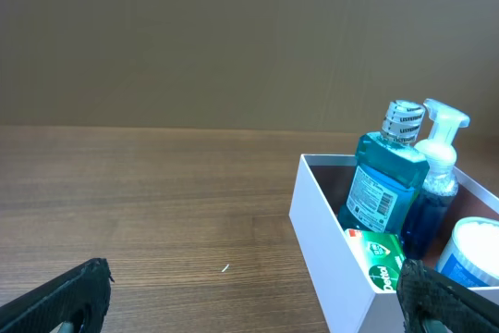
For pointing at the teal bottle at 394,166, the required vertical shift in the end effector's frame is down.
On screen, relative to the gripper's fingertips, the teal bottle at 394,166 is higher.
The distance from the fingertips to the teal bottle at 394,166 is 0.238 metres.
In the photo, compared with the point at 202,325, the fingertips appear higher.
